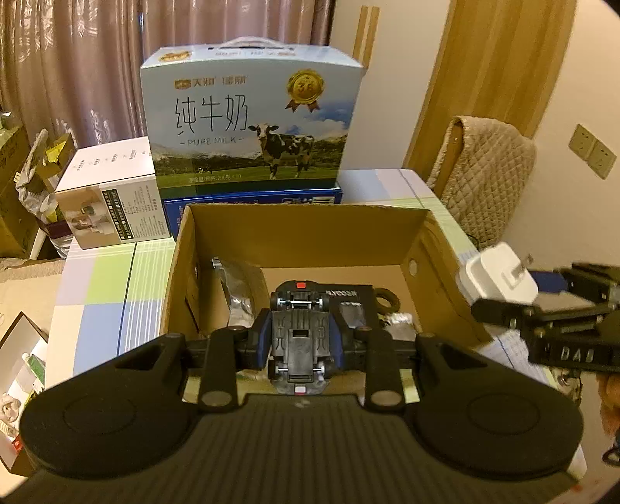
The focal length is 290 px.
> Do you see a glossy milk carton anywhere?
Yes.
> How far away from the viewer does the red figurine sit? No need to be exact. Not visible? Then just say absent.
absent
> What distance separates the surface at (395, 73) from the surface at (534, 347)? No need to be exact.
They're about 79 cm apart.
> I need to know: is the toy car over 30 cm from the camera? Not visible? Then just say absent.
No.
> Find a cardboard box and give the pixel. Not visible? Then just say absent.
(310, 233)
